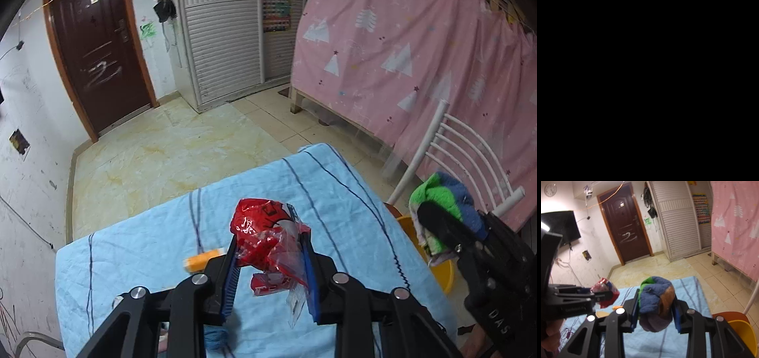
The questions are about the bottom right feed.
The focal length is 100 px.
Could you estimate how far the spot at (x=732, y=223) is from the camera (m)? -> About 0.808 m from the camera.
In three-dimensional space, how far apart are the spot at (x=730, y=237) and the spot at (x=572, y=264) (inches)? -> Best guess: 88.1 in.
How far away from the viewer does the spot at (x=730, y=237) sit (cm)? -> I'd say 92.4 cm.
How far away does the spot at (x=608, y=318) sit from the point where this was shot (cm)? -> Roughly 6.5 cm from the viewpoint.
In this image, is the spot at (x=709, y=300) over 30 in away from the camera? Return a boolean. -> True
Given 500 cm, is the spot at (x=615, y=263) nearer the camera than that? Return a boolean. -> True
